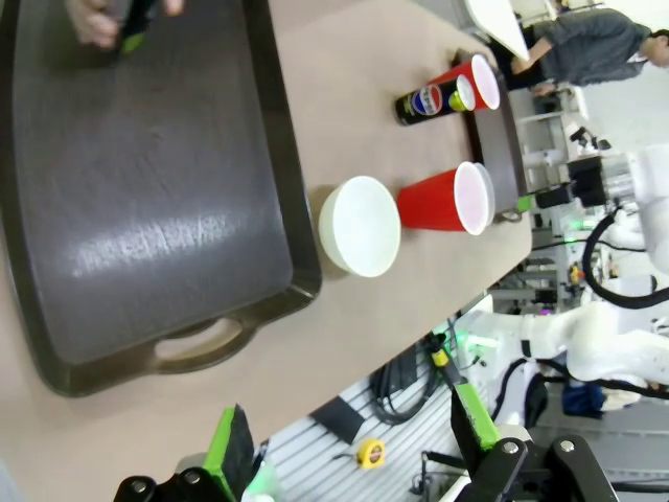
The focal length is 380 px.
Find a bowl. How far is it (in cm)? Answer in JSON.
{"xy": [359, 222], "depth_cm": 41.5}
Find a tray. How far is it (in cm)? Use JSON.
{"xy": [157, 219], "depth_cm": 29.6}
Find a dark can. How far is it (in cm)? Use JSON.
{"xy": [446, 98], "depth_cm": 47.5}
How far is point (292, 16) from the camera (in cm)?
40.9
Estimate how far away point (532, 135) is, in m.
3.532
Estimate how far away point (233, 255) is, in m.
0.350
